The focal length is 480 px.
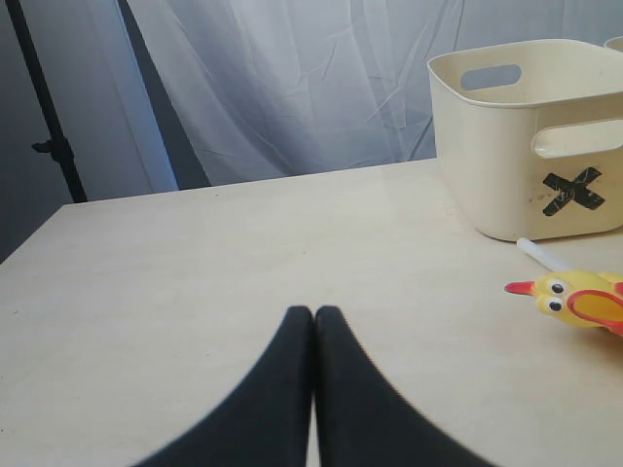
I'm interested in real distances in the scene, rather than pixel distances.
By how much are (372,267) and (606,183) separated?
22.1 cm

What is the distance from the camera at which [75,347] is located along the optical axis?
43.1 cm

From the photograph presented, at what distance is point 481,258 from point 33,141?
2.780 feet

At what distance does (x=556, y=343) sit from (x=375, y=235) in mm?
212

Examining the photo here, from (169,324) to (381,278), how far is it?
0.655ft

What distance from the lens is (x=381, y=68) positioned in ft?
2.551

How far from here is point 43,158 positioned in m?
0.930

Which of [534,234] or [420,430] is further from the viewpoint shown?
[534,234]

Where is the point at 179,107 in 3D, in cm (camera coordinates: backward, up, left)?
(-90.9, 19.8, 24.8)

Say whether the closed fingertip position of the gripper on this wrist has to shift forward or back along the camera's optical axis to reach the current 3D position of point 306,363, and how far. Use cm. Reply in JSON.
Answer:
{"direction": "back", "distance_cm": 3.1}

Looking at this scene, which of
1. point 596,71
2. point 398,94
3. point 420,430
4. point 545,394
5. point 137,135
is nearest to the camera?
point 420,430

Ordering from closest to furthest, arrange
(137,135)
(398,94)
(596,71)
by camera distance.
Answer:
(596,71) < (398,94) < (137,135)

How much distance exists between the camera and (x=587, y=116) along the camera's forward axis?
395 mm

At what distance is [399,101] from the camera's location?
0.801 meters

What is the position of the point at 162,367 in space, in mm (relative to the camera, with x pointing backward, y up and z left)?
(-393, -127, 121)

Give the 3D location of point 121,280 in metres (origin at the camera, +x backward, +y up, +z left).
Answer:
(-0.519, -0.074, 0.204)

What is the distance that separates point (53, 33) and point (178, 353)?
741mm

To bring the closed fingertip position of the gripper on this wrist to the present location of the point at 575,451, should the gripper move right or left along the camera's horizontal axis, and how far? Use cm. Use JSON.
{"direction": "right", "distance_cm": 15.3}

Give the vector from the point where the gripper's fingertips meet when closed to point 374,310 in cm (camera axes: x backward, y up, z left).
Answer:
(-29.5, -5.4, -5.3)

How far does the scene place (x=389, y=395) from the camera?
78mm

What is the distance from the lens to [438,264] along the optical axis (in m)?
0.460

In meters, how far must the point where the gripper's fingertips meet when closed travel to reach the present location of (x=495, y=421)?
0.242

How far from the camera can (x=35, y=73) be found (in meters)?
0.736

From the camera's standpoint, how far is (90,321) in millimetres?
462

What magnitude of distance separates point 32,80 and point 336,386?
2.691 feet

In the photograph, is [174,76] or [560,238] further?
[174,76]
